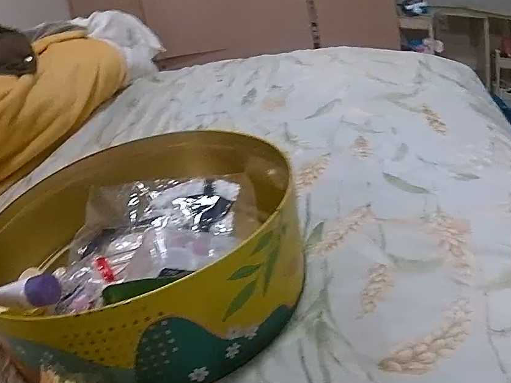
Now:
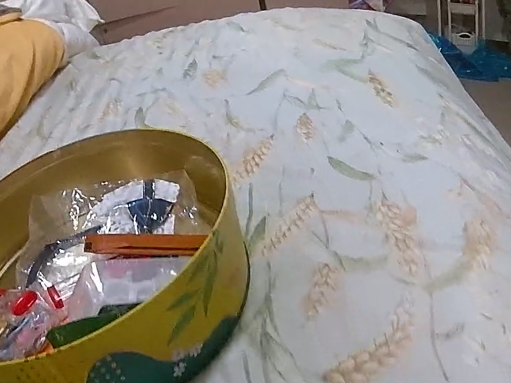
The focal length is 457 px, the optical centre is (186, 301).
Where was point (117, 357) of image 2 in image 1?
[172, 323]
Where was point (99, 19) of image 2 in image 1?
[160, 48]
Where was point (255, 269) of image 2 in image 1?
[311, 267]
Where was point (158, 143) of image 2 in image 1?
[219, 146]
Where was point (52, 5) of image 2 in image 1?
[116, 29]
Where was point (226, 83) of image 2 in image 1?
[285, 109]
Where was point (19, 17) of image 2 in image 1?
[85, 35]
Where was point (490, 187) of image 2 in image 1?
out of view
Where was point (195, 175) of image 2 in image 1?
[256, 178]
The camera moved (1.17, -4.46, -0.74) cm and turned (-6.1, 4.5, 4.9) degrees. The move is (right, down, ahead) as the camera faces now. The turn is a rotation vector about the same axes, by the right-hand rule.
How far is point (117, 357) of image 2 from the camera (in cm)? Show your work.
Same point in image 1: (172, 323)
Lens distortion: small
With the camera's turn undone = (172, 323) rotated by (6.1, -4.5, -4.9) degrees = (136, 277)
Shift in y = 277 - 357 = -80 px
Pixels from centre = 277 - 301 = -24 px
Depth = (focal length × move down - pixels from centre × move ahead) / shift = (457 × (-4.46) - (-24) × (-0.74)) / (-80) = (-2038.22 - 17.76) / (-80) = -2055.98 / (-80) = 25.7 cm
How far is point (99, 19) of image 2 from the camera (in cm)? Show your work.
Same point in image 1: (160, 48)
Lens distortion: too large to triangulate
Depth by eye ≈ 103.1 cm
